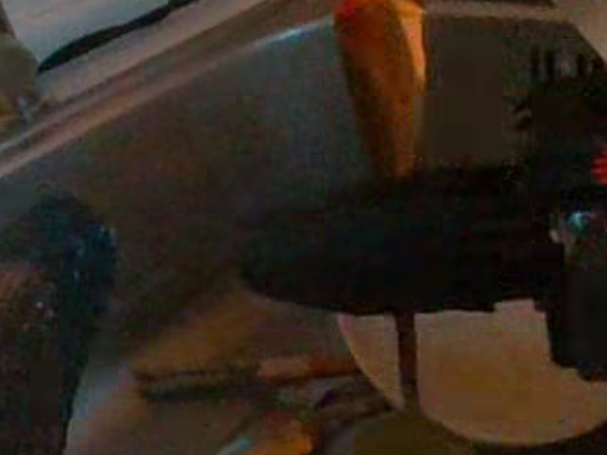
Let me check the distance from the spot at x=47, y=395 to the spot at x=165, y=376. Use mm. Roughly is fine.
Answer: 411 mm
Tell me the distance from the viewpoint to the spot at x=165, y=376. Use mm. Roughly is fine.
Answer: 475 mm
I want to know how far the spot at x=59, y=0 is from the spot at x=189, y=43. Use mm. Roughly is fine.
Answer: 104 mm
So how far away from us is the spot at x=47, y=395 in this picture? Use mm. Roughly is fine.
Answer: 76 mm
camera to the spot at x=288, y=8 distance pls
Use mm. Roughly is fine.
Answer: 497 mm
